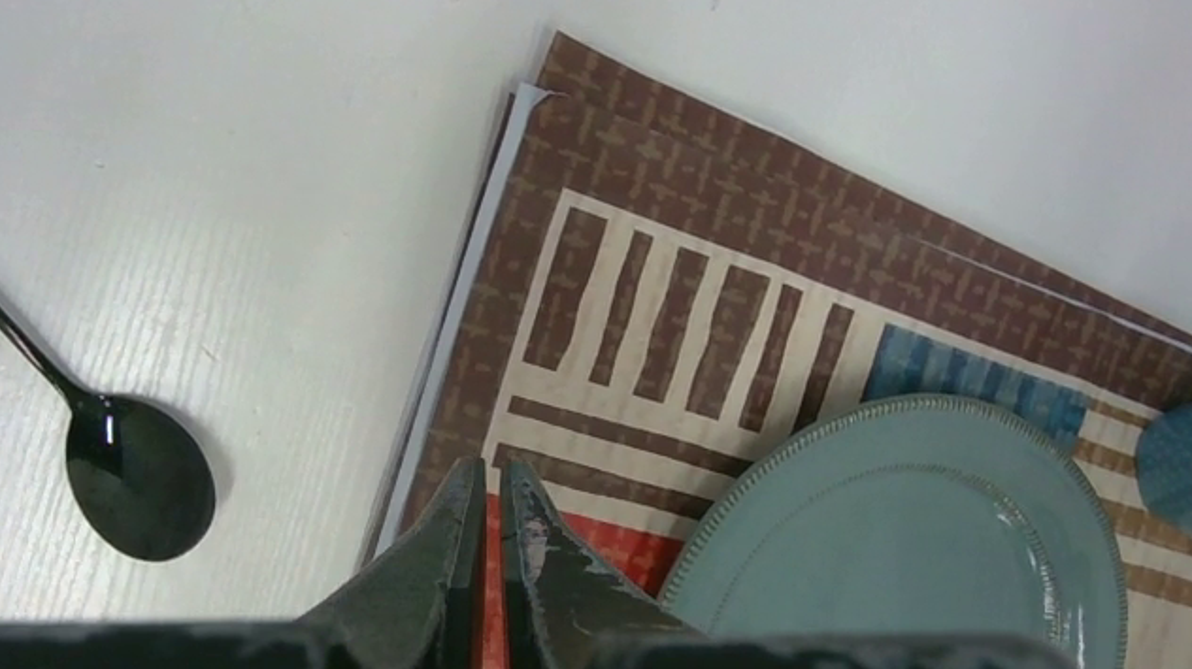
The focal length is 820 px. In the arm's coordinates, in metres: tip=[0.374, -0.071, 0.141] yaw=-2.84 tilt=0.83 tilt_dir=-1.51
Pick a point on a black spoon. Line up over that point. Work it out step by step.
Black spoon: at (138, 464)
Where the gripper would land: (402, 398)
Offset right in the image ≈ -0.081 m
Offset up in the image ≈ -0.016 m
Image right, in the arm's axes = (cos(yaw), sin(yaw)) = (cos(-2.84), sin(-2.84)) = (-0.955, -0.297)
Image up, in the arm's axes = (-sin(yaw), cos(yaw)) = (0.297, -0.955)
Move = offset right × image right + offset up × image up = -0.081 × (-0.955, -0.297) + (-0.016) × (0.297, -0.955) = (0.073, 0.039) m
Goal = tip + move = (0.374, -0.071) + (0.073, 0.039) = (0.447, -0.032) m
Distance to move = √(0.073² + 0.039²) = 0.083 m
Lined up before moving (within 0.02 m)? 0.083 ≥ 0.02, so no
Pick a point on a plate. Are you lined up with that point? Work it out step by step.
Plate: at (915, 522)
Where the gripper would land: (402, 398)
Offset right in the image ≈ 0.199 m
Offset up in the image ≈ -0.057 m
Image right, in the arm's axes = (cos(yaw), sin(yaw)) = (cos(-2.84), sin(-2.84)) = (-0.955, -0.297)
Image up, in the arm's axes = (-sin(yaw), cos(yaw)) = (0.297, -0.955)
Move = offset right × image right + offset up × image up = 0.199 × (-0.955, -0.297) + (-0.057) × (0.297, -0.955) = (-0.207, -0.005) m
Goal = tip + move = (0.374, -0.071) + (-0.207, -0.005) = (0.167, -0.076) m
Distance to move = √((-0.207)² + (-0.005)²) = 0.207 m
Lined up (within 0.02 m)? 0.207 ≥ 0.02, so no
